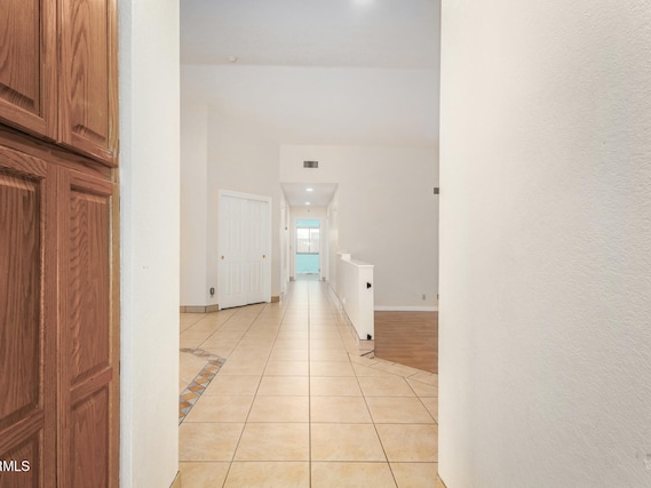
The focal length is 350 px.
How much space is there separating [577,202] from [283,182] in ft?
22.5

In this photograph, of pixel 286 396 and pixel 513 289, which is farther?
pixel 286 396

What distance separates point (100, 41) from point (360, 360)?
336 centimetres

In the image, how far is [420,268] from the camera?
7476mm

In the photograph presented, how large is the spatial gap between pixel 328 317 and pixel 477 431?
182 inches

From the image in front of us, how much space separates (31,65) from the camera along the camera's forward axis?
78 cm

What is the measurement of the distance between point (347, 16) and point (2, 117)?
3.26 m

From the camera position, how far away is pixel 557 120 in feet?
2.79

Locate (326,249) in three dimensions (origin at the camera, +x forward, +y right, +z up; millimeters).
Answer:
(11702, 19, -196)

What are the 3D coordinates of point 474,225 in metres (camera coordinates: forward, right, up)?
(1.30, 0.55, 0.07)

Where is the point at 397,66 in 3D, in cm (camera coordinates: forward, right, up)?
(417, 85, 211)

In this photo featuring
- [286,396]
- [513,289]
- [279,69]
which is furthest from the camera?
[279,69]

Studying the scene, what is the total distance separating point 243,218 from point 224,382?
13.1ft

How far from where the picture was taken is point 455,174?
1477 millimetres

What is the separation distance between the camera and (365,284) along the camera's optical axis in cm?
406

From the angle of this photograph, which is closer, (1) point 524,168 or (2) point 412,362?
(1) point 524,168

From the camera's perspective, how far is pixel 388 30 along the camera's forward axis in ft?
11.4

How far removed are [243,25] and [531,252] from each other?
351 centimetres

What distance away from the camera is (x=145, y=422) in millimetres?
1278

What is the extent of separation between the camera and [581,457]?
0.77 metres

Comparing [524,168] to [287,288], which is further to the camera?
[287,288]

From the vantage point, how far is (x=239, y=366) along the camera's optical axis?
3.39 metres

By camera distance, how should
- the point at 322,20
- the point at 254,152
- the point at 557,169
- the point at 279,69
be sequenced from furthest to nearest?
the point at 254,152 > the point at 279,69 > the point at 322,20 > the point at 557,169
